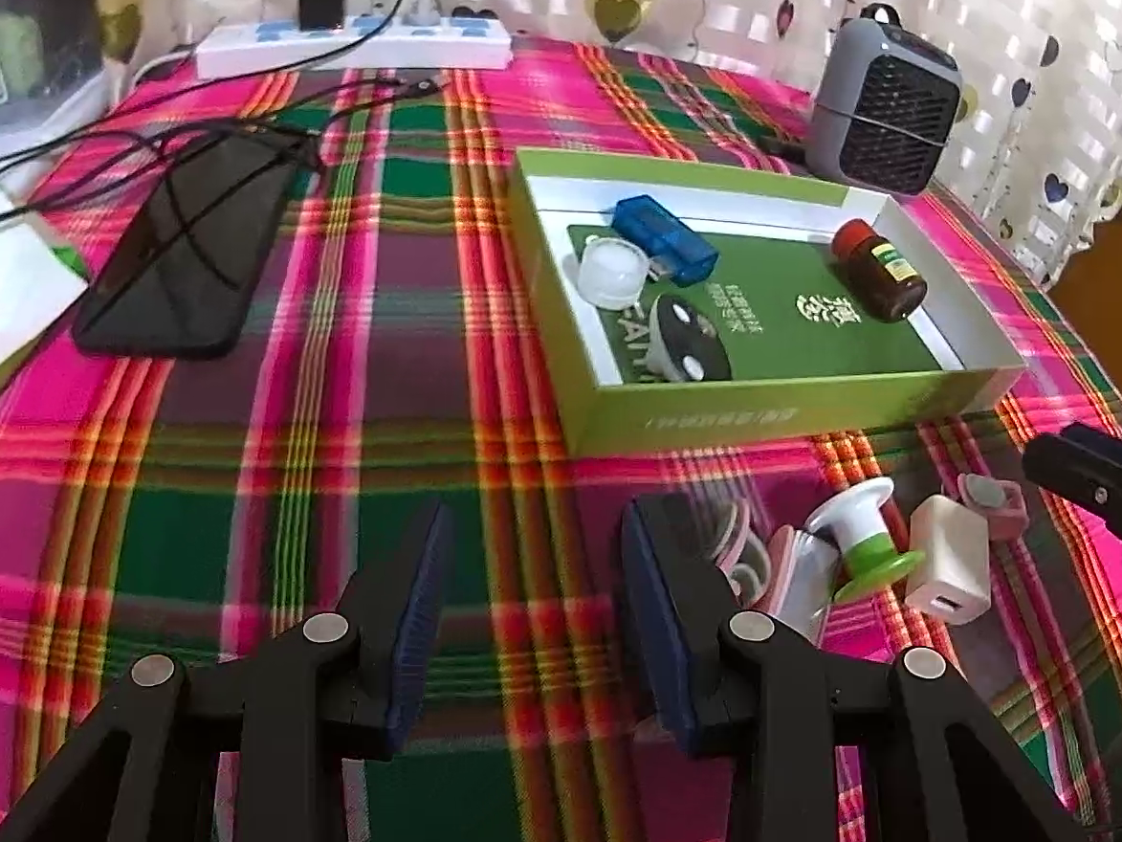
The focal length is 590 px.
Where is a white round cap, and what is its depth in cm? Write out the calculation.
Position in the image: (614, 272)
Opposite edges: (578, 258), (643, 289)
Apparent span = √((643 - 578)² + (289 - 258)²) = 72 px
True span ≈ 2.9 cm
Depth = focal length · true span / apparent span = 590 · 2.9 / 72 = 23.8 cm
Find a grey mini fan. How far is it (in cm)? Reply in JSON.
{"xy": [887, 104], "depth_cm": 32.2}
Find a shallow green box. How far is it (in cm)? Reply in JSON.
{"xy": [801, 406], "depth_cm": 18.9}
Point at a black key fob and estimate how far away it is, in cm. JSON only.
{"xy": [691, 339], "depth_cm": 20.2}
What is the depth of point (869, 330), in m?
0.264
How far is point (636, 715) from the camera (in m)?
0.134
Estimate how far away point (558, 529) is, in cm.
17.1
